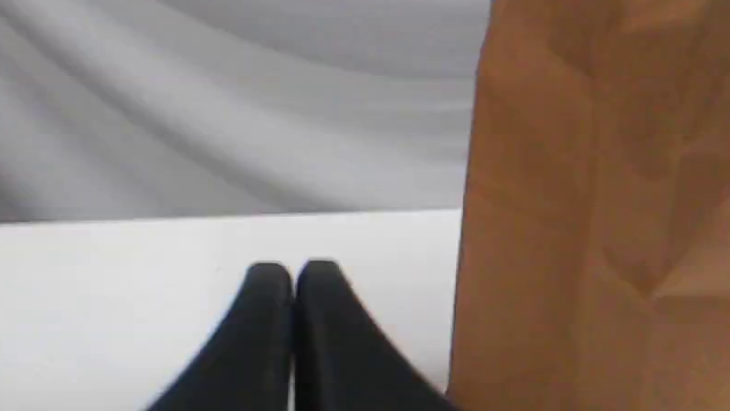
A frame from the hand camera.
(1) Given 32in, is the point at (96, 130) nearer the camera than that? Return a boolean.
Solution: False
(2) For this image, determine the depth of the point at (75, 94). Give it in inches.
Solution: I'd estimate 46.4in.
(3) If I'm looking through this camera, how far away is the point at (239, 358)? Give it in inches.
Solution: 3.5in, roughly.
(4) Depth reading at the point at (632, 294)? Give it in inches.
Solution: The depth is 14.1in.
(5) What is the depth value of the point at (106, 314)? Give it in inches.
Solution: The depth is 22.1in.
(6) Straight-line distance, the point at (49, 396) to the point at (106, 314)? Give it in inches.
Solution: Looks like 3.6in.
(7) How far apart are the point at (75, 94) and the point at (177, 70) in real space, point to point? Give it in inches.
Solution: They're about 6.1in apart.
(8) The point at (49, 396) is less than 9in from camera, true? Return a boolean.
Solution: False
